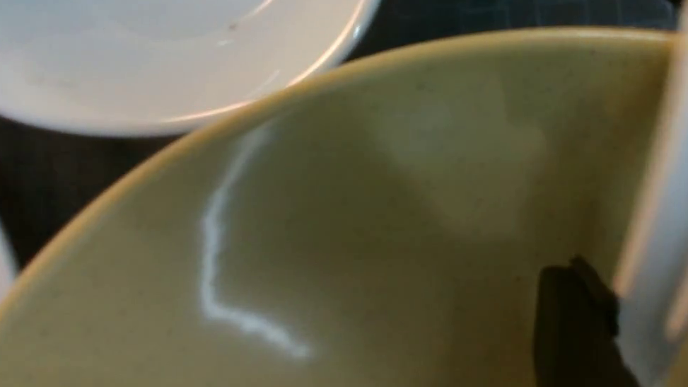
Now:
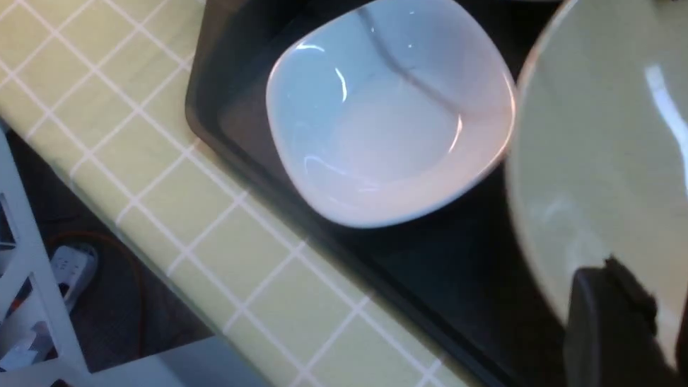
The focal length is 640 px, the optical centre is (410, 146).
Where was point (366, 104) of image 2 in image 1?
out of view
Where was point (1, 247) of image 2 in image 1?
out of view
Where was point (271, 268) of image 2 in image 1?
out of view
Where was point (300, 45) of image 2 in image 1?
out of view
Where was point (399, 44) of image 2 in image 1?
out of view
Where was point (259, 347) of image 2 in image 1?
out of view
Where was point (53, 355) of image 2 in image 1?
out of view
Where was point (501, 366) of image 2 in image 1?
out of view
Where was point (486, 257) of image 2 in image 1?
out of view
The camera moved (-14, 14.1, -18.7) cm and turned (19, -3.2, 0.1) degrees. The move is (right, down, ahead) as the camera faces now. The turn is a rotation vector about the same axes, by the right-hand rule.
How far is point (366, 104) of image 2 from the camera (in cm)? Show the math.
Match in image 1: out of view, so can't triangulate
Estimated depth ~ 36.2 cm
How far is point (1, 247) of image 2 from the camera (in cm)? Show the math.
Match in image 1: out of view, so can't triangulate
Estimated depth ~ 46.2 cm
